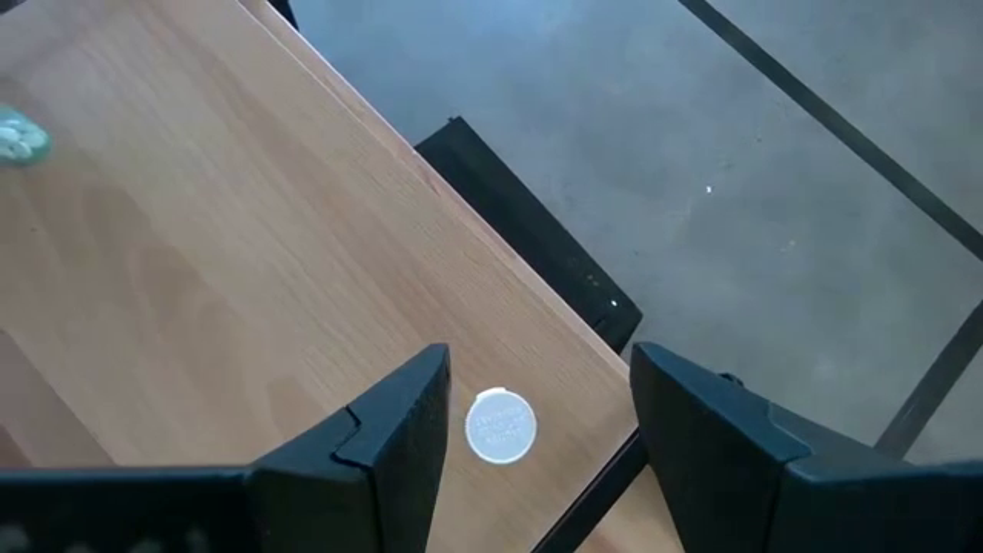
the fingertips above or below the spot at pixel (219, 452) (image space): above
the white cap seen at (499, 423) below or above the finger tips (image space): below
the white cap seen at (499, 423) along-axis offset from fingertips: 0.061 meters
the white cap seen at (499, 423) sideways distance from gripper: 0.012 meters left
